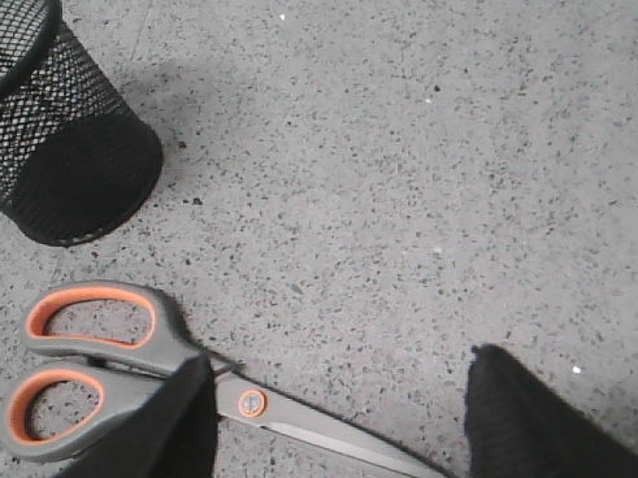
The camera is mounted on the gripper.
- Looking down the gripper's axis, how far ahead of the tips is the scissors at pixel (x=247, y=402)?
[a] 104mm
[b] 62mm
[c] 175mm
- [a]
- How much left-right adjustment before the fingers are lined up with the scissors at pixel (x=247, y=402)?
[a] 37mm right
[b] 37mm left
- [b]
- In the camera on the hand, the scissors at pixel (x=247, y=402) is how much up or down from the gripper center line?
[a] 76mm down
[b] 76mm up
- [a]
